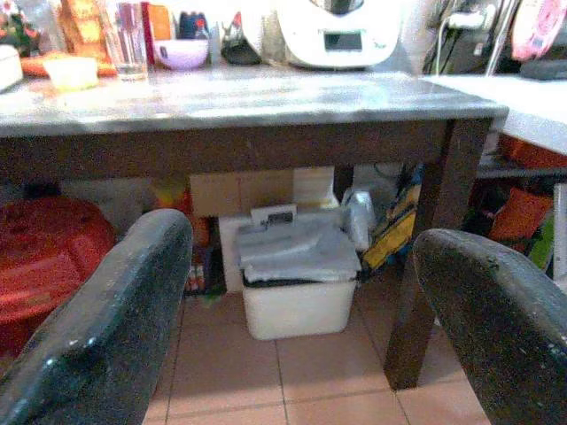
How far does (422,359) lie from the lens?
2.793 feet

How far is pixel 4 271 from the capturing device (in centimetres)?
60.7

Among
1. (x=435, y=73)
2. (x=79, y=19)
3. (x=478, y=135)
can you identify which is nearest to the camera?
(x=478, y=135)

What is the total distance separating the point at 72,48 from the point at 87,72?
374 mm

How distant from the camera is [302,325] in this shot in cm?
102.5

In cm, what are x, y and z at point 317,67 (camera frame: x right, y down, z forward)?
(7.2, -34.4, 86.4)

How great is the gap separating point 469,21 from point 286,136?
0.685 m

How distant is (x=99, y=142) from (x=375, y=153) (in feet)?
1.292

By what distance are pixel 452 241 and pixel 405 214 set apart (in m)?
0.906

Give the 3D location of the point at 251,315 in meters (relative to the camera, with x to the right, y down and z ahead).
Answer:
(-0.099, 0.286, 0.986)

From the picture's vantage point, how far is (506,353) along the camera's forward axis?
6.8cm

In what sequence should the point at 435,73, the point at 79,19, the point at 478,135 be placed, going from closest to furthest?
the point at 478,135, the point at 79,19, the point at 435,73

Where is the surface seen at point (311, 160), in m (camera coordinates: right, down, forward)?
(0.036, -0.076, 0.547)

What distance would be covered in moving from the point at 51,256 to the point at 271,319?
1.840 feet

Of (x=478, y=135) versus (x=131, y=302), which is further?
(x=478, y=135)

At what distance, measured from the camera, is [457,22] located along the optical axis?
89.4 centimetres

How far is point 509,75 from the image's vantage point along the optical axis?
2.686ft

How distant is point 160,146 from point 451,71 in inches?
33.91

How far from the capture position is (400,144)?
0.551 meters

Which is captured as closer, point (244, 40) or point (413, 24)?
point (244, 40)

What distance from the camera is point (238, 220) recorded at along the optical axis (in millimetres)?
1065

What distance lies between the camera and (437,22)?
0.994 meters

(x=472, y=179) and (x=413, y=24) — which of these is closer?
(x=472, y=179)
